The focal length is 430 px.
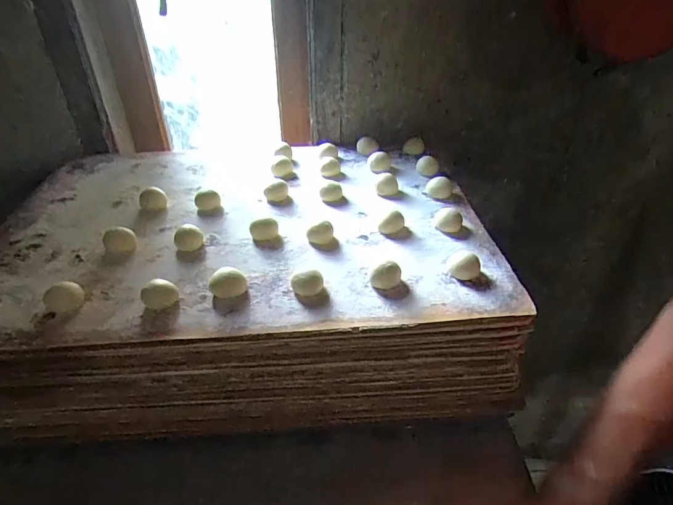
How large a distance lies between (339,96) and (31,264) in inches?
21.22

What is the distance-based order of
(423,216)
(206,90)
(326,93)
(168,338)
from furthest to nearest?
(206,90), (326,93), (423,216), (168,338)

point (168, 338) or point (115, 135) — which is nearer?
point (168, 338)

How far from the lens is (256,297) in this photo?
1.452 feet

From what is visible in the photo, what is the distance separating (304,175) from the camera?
0.657 m

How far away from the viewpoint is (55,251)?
1.710 ft

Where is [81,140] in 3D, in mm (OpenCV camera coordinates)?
(-459, -201, 776)

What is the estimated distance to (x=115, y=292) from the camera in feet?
1.500

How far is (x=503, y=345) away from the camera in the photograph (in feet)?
1.414

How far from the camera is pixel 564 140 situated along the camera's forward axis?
0.783m

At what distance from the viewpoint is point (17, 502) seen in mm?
439

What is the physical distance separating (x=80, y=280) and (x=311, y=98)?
46.5 cm

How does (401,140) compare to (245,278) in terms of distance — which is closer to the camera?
(245,278)

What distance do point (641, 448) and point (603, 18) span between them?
22.03 inches

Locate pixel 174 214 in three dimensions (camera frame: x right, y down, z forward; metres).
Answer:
(-0.223, -0.052, 0.593)

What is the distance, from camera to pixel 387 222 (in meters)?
0.528

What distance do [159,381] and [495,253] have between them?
1.265ft

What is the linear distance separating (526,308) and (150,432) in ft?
1.390

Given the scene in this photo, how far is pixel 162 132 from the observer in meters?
0.875

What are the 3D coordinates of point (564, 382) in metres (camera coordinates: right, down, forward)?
(0.606, 0.346, 1.146)

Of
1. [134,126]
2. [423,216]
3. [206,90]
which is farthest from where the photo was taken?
[206,90]

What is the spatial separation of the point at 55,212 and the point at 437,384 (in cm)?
55.0

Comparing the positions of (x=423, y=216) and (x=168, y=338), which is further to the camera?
(x=423, y=216)
